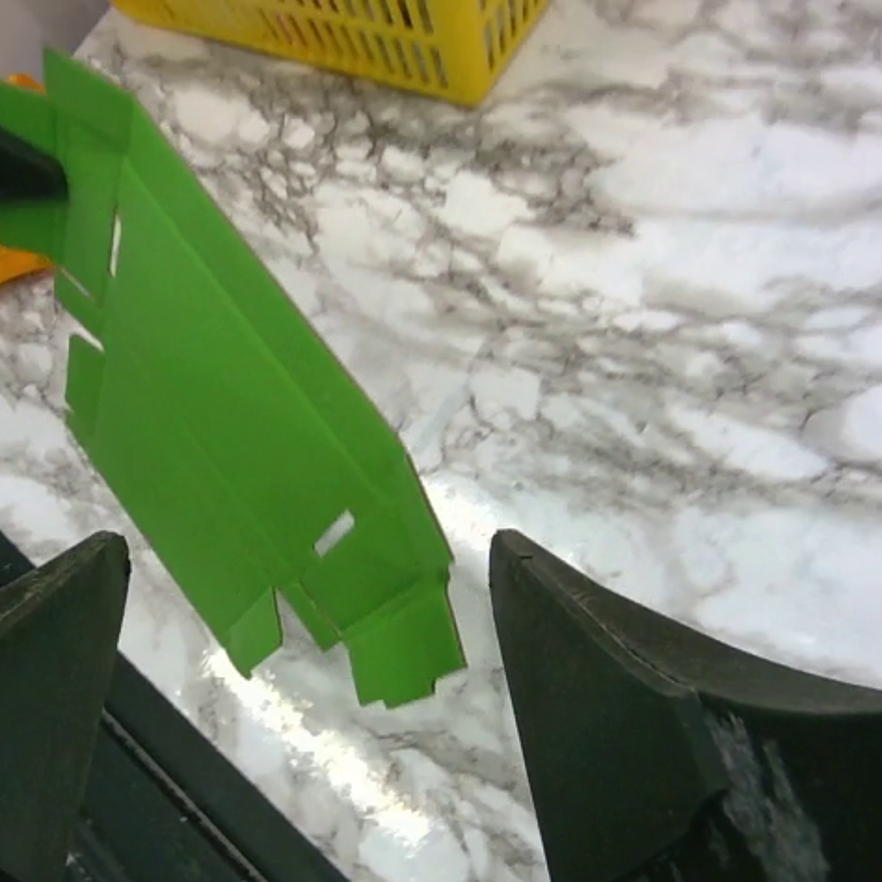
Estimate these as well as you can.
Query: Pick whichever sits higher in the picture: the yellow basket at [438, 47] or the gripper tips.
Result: the yellow basket at [438, 47]
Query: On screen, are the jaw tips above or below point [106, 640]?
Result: above
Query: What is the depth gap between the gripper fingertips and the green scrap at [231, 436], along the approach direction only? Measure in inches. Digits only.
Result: 3.1
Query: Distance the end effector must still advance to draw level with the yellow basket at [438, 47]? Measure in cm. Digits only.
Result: 38.8
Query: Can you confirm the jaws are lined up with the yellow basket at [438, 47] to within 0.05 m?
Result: nope
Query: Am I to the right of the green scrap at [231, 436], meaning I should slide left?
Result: yep
